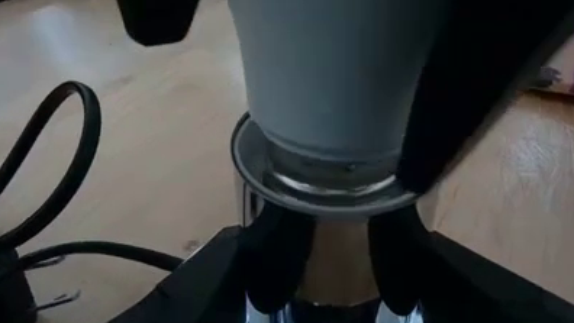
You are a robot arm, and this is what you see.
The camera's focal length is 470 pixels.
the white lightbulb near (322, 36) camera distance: 63 millimeters.
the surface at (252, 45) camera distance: 71 millimeters.
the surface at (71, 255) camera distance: 175 millimeters.
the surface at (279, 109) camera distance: 74 millimeters.
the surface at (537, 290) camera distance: 73 millimeters.
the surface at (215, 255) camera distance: 88 millimeters.
